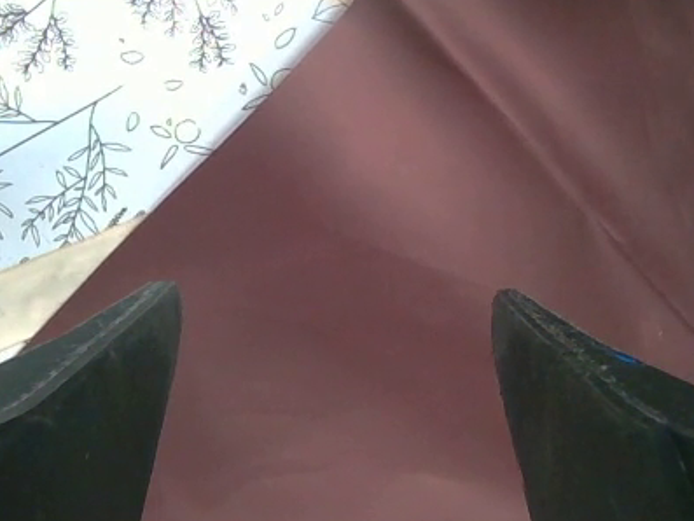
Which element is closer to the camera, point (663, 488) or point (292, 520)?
point (663, 488)

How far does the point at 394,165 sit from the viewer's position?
0.24 meters

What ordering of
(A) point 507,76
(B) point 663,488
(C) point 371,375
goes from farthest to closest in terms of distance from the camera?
(C) point 371,375, (A) point 507,76, (B) point 663,488

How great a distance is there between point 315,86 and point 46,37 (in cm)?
8.6

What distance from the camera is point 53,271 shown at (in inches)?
9.04

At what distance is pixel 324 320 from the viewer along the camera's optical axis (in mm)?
252

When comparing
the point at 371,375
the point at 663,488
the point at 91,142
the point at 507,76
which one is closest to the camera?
the point at 663,488

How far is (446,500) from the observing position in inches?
11.12

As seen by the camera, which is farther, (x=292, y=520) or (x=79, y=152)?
(x=292, y=520)

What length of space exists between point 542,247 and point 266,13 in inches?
5.24

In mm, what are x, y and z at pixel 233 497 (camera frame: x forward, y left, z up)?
(263, 43, -89)

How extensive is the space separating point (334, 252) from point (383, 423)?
7.2 centimetres

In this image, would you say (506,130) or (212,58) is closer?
(212,58)

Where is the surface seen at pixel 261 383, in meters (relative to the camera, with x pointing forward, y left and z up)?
(0.255, 0.032, -0.045)

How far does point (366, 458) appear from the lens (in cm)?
27.1

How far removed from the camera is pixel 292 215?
238 mm

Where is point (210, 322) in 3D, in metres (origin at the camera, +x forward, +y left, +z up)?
(0.245, 0.048, -0.022)

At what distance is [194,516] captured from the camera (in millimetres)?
261

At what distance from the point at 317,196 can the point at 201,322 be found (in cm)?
6.1

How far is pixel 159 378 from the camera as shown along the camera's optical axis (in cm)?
13.8

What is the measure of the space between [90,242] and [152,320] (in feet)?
0.37

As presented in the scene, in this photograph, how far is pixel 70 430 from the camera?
9.2cm

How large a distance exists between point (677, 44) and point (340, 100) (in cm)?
13.2
